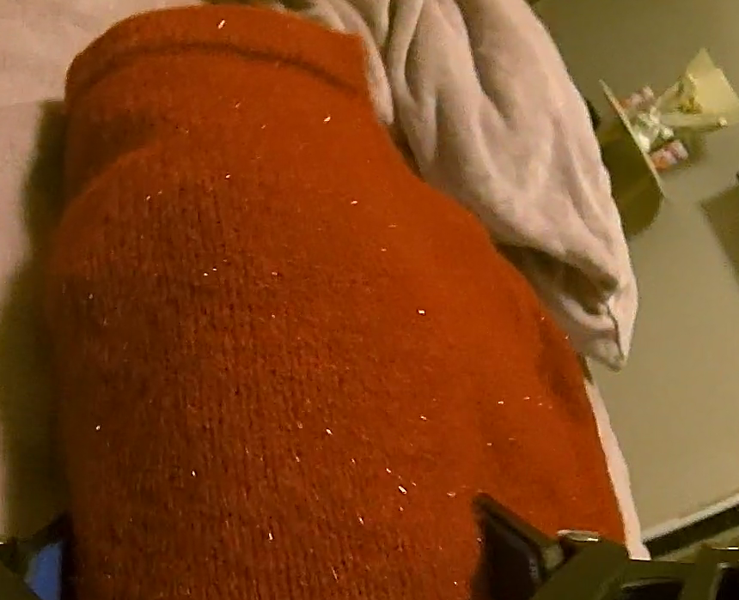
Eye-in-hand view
### Please report the distance between the lens and the blanket at (489, 107). Measure in centimetres. Number only.
43.8

### How far are point (103, 334) and point (682, 586) from each other, in centimetres? Number only.
11.5

